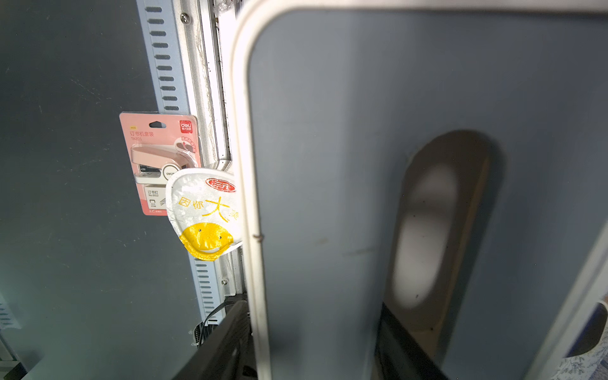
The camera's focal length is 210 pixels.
**Question:** Please give the horizontal and the vertical move that line up the jaws with the grey lid near (328, 165).
a: 1 centimeter right and 7 centimeters up b: 1 centimeter right and 7 centimeters down
**Answer:** a

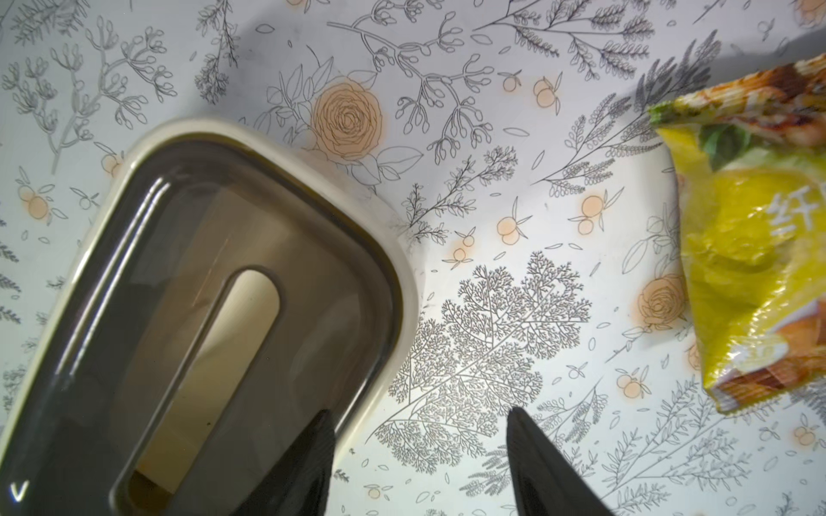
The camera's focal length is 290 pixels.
**Question:** Please give the horizontal and the vertical move that line up the jaws with the yellow snack bag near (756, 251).
a: 14 centimeters left and 4 centimeters up b: 14 centimeters right and 4 centimeters down c: 14 centimeters right and 4 centimeters up d: 14 centimeters left and 4 centimeters down
**Answer:** c

